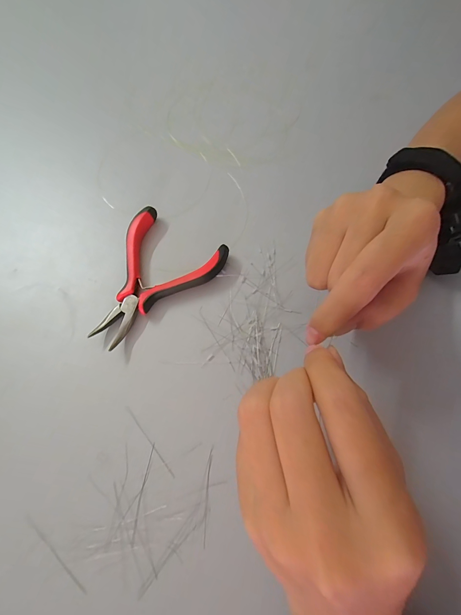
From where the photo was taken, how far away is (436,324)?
235 millimetres

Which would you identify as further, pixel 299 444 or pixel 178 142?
pixel 178 142

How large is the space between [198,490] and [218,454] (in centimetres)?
2.4

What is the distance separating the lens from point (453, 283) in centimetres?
24.0

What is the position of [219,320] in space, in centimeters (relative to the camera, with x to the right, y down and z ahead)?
(-0.9, 1.0, 21.8)

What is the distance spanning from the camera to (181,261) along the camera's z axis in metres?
0.237

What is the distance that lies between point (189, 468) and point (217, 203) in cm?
22.0

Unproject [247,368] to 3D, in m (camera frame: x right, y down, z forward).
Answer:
(0.013, 0.045, 0.204)

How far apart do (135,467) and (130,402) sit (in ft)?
0.134

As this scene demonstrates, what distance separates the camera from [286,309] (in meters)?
0.223

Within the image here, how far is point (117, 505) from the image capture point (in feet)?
0.564

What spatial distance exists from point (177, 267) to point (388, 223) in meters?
0.159

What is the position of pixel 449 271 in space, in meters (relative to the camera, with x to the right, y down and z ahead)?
(0.177, -0.029, 0.223)

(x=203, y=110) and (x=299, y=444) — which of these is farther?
(x=203, y=110)

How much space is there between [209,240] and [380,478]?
209mm

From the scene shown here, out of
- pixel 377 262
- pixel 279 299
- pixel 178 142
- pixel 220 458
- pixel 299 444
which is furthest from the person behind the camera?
pixel 178 142

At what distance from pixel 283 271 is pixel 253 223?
2.16 inches

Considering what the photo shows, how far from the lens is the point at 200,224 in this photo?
0.834 ft

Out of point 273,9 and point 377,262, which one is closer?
point 377,262

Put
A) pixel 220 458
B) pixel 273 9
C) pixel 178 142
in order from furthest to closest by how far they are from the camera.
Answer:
1. pixel 273 9
2. pixel 178 142
3. pixel 220 458

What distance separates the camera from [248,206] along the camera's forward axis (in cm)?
25.8

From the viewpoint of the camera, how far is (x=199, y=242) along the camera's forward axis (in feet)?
0.811

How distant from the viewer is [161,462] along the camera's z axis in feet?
0.598
